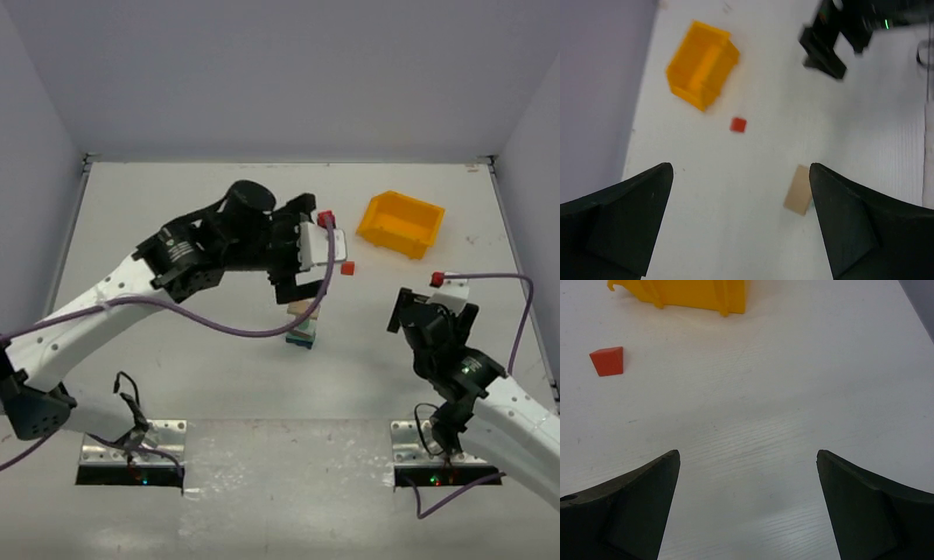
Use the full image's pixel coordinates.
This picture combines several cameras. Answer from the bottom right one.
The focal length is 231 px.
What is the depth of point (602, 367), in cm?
27.5
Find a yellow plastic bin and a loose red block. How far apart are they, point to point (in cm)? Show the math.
Yellow plastic bin: pixel (682, 294), depth ~ 28.6 cm
Loose red block: pixel (607, 360), depth ~ 27.3 cm
Gap in the image plane ~ 12.2 cm
Depth gap = 28.6 - 27.3 = 1.3 cm
Distance = sqrt(gap in the image plane**2 + depth gap**2) = sqrt(12.2**2 + 1.3**2) = 12.3 cm
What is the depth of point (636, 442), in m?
0.259
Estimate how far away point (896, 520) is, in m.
0.070
